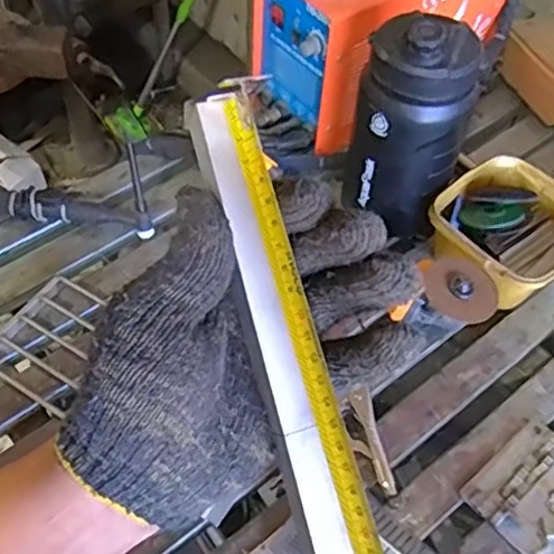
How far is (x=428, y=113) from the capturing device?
2.578 feet

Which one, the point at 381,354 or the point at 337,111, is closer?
the point at 381,354

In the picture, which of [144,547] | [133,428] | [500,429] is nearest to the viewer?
[133,428]

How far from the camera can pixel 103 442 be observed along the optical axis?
0.924 ft

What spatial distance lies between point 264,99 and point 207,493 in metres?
0.82

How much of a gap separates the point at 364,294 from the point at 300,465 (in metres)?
0.08

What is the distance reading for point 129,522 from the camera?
0.31m

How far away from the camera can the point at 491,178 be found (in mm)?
921

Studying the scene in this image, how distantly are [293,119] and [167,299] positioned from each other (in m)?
0.78

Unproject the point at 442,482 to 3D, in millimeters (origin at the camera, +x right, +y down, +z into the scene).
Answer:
(179, 223, 738)

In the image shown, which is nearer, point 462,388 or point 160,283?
point 160,283

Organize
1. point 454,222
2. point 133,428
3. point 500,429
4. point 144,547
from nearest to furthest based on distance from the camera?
1. point 133,428
2. point 144,547
3. point 500,429
4. point 454,222

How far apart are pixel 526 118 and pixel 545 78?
6.7 cm

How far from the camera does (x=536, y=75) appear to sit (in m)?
1.06

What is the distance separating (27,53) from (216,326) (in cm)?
138.9

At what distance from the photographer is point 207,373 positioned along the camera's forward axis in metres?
0.29

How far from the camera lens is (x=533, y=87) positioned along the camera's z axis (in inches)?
41.93

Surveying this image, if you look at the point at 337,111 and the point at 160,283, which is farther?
the point at 337,111

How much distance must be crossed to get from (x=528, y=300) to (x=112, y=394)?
721 millimetres

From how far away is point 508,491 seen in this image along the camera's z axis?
72.7 cm

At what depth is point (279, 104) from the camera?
102.9cm

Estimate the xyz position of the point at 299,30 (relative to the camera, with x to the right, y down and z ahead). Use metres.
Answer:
(0.029, -0.323, 0.919)

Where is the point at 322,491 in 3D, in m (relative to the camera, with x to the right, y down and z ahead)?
(0.020, 0.095, 0.299)
